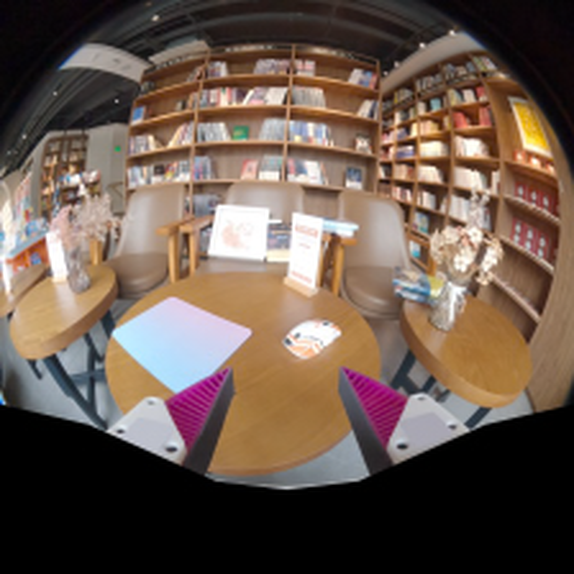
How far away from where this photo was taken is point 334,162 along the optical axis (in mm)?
1957

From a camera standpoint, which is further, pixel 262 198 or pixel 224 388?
pixel 262 198

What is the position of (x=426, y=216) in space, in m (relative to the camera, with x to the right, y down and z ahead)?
(1.933, -0.962, 2.559)

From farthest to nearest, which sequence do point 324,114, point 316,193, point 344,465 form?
point 316,193
point 324,114
point 344,465

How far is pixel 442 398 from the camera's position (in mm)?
741

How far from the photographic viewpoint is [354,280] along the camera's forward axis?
0.975 meters

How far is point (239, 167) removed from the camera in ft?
6.579

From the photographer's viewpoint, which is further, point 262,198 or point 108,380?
point 262,198

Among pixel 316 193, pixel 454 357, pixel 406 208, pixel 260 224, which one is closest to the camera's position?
pixel 454 357

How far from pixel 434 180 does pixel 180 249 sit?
283.7 cm

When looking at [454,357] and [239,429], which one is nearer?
[239,429]

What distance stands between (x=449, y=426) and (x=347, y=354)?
0.366m

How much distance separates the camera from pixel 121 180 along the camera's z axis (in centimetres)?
402.2

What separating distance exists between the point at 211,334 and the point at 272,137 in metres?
1.876

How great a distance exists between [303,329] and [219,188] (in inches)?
82.26

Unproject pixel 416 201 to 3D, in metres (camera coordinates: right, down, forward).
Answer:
(1.800, -1.181, 2.581)

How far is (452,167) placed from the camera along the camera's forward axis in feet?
5.471

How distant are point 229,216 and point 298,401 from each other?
1.022m

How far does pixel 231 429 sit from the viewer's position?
25.7 cm

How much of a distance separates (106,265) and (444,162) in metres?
3.409

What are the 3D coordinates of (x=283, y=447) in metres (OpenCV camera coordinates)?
(-0.005, 0.213, 0.240)

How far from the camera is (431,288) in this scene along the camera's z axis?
62.9 centimetres

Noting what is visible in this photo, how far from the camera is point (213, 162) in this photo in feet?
6.217
